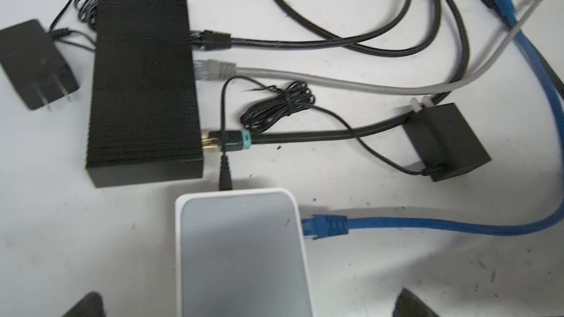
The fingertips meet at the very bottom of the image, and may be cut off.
Operator: Forward distance along the approach axis, fingertips to the small black adapter located at (446, 142)?
Robot: About 12.7cm.
Operator: Is the robot's tool lined up with the ribbed black box located at (144, 140), allowing 2cm of error? Yes or no?
Robot: No.
Operator: how much further forward from the fingertips to the ribbed black box located at (144, 140)
Robot: Approx. 9.6cm.
Operator: How much left-right adjustment before the fingers are lined up with the small black adapter located at (446, 142)?
Robot: From here, 14.7cm to the right.
